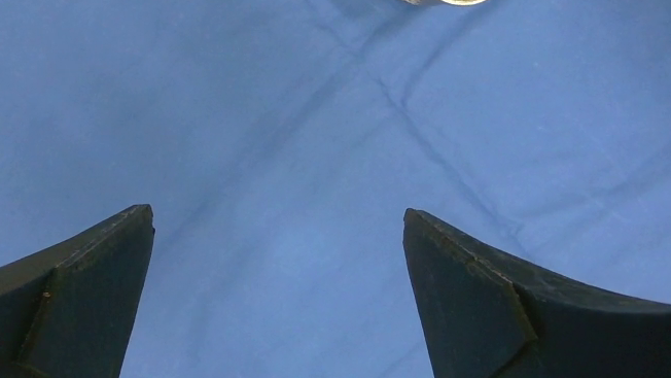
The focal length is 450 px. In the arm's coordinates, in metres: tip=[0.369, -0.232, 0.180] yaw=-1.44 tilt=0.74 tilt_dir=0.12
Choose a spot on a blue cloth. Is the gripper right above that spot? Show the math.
Blue cloth: pixel (109, 61)
Spot straight below the gripper: (278, 157)
Gap right in the picture ≈ -0.109 m
Gap up in the picture ≈ 0.065 m
Picture right, in the arm's axes = (cos(yaw), sin(yaw)) = (cos(-1.44), sin(-1.44)) = (0.130, -0.991)
Picture up, in the arm's axes = (-sin(yaw), cos(yaw)) = (0.991, 0.130)
Move = gap right × picture right + gap up × picture up = -0.109 × (0.130, -0.991) + 0.065 × (0.991, 0.130) = (0.050, 0.116) m
New position = tip + move = (0.369, -0.232) + (0.050, 0.116) = (0.419, -0.116) m
Distance to move = √(0.050² + 0.116²) = 0.126 m
Lined up (within 0.02 m)? 0.126 ≥ 0.02, so no
